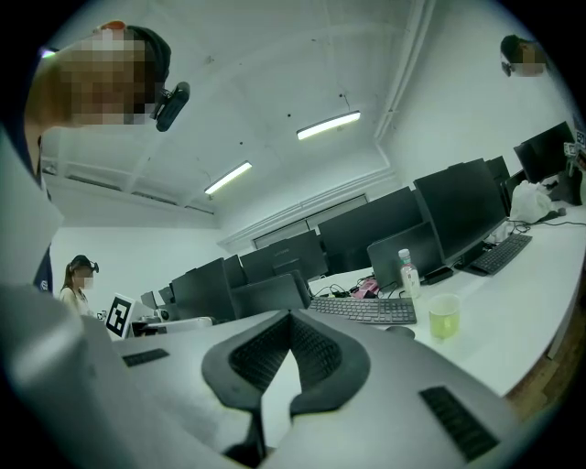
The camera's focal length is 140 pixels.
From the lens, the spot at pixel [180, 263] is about 8 ft away.
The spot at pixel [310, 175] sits 11 ft from the camera.
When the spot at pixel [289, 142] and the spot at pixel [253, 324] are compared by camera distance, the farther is the spot at pixel [289, 142].
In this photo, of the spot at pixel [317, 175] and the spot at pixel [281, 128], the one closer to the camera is the spot at pixel [281, 128].
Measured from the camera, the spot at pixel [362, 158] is 10 ft away.
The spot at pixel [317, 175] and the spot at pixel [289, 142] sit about 3 ft from each other.
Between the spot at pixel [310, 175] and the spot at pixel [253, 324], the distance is 12 ft.
